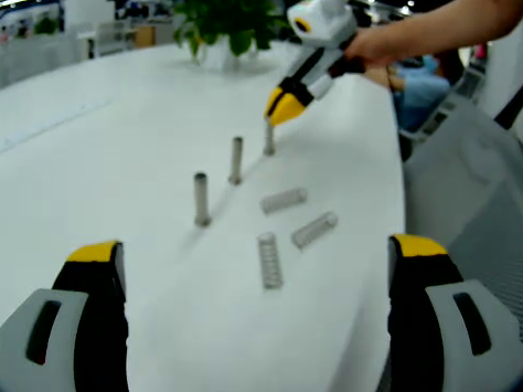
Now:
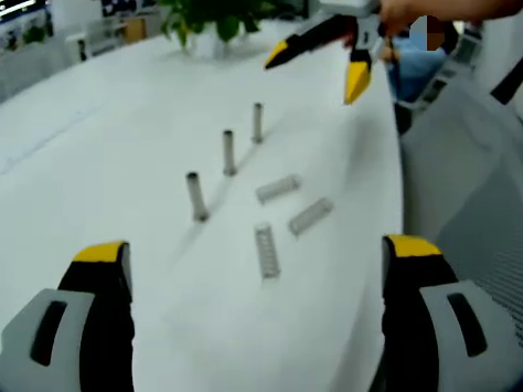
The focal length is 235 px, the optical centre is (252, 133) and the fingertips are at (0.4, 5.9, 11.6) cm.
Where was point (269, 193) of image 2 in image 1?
[274, 205]
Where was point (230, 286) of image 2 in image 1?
[229, 294]
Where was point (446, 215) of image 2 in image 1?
[447, 238]
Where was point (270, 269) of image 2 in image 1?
[272, 280]
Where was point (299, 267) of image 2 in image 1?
[301, 280]
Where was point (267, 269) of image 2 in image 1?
[269, 280]
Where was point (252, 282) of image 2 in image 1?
[253, 291]
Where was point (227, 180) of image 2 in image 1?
[232, 188]
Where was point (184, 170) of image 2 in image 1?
[192, 170]
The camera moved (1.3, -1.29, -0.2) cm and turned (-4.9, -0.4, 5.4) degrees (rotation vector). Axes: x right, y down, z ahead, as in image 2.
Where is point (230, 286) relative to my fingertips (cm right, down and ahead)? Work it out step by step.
In image 1: (229, 294)
Lens distortion: too large to triangulate
Estimated depth ≈ 16.3 cm
Right of the camera ≈ -1.8 cm
Down from the camera ≈ 12.5 cm
Offset = (right, down, depth) − fingertips = (-1.8, 12.5, 16.3) − (0.4, 5.9, 11.6) = (-2.2, 6.6, 4.7) cm
Between the fingers? no
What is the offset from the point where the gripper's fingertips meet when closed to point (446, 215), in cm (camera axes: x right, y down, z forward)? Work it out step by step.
In image 1: (447, 238)
Lens distortion: too large to triangulate
Estimated depth ≈ 18.7 cm
Right of the camera ≈ 22.1 cm
Down from the camera ≈ 9.3 cm
Offset = (right, down, depth) − fingertips = (22.1, 9.3, 18.7) − (0.4, 5.9, 11.6) = (21.7, 3.4, 7.1) cm
Between the fingers? no
